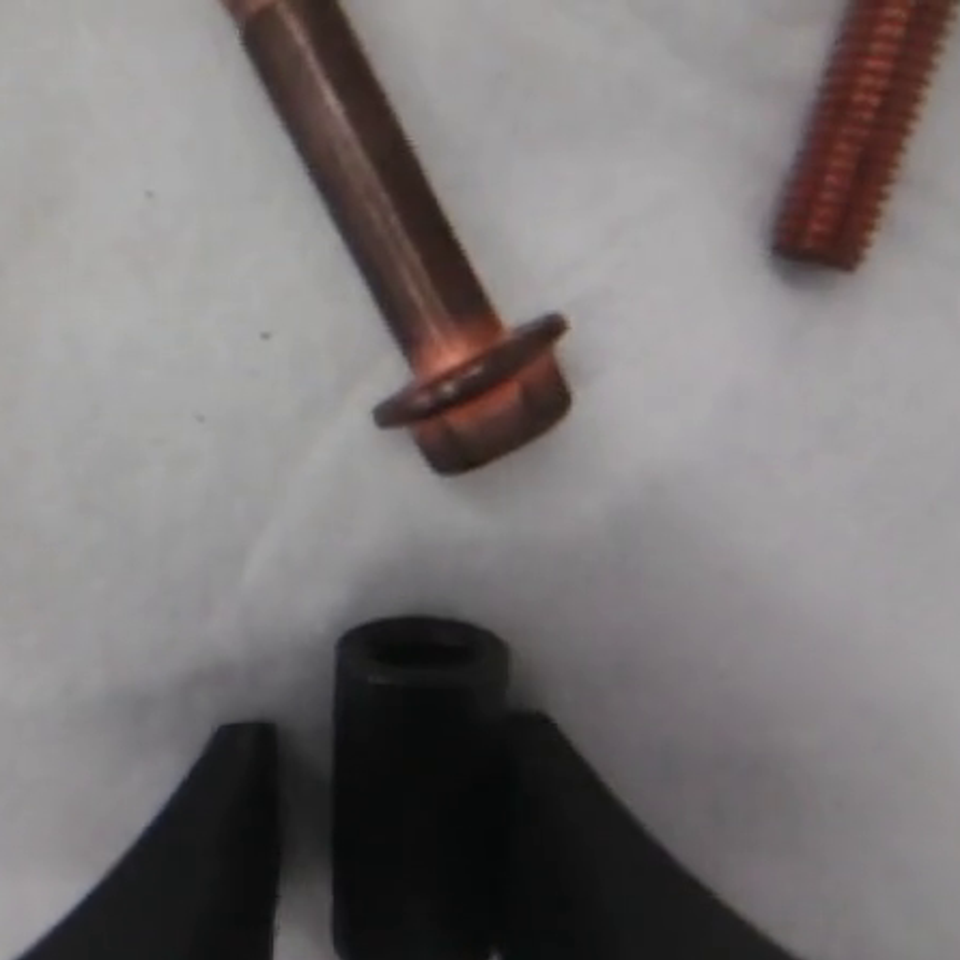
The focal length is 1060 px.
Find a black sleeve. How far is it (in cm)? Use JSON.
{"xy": [420, 827], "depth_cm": 10.1}
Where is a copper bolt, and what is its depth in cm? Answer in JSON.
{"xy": [390, 205], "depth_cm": 9.4}
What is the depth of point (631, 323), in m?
0.11
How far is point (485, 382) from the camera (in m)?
0.09
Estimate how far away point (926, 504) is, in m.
0.11
